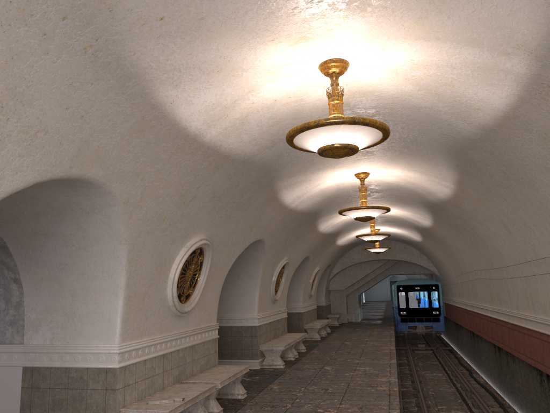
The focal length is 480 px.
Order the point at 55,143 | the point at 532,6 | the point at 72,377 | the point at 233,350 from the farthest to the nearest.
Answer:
the point at 233,350 → the point at 72,377 → the point at 55,143 → the point at 532,6

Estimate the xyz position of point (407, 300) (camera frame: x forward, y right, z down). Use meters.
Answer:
(22.35, 6.24, 4.42)

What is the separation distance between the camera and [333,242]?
706 inches

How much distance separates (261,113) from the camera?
5.54m

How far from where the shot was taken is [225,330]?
11420 mm

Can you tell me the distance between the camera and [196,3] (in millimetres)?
3442

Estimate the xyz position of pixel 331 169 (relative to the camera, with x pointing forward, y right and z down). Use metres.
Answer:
(8.72, 1.04, -0.68)

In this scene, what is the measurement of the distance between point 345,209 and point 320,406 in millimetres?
3487

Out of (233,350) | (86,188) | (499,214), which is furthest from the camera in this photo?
(233,350)

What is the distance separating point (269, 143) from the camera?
649 cm

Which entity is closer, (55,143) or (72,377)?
(55,143)

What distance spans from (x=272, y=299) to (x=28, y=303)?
752cm

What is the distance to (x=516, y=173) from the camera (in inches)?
238

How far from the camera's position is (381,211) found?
9.04 metres

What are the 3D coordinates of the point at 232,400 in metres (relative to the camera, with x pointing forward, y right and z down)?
(7.99, -0.72, 3.25)

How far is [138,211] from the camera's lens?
17.5ft

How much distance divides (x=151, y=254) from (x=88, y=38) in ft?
10.7

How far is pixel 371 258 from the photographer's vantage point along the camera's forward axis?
75.9 ft

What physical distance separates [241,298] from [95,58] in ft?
28.4

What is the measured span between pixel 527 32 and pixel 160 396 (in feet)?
18.5

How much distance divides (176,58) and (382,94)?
100 inches

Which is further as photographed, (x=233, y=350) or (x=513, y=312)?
(x=233, y=350)

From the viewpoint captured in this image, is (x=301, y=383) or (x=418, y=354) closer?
(x=301, y=383)
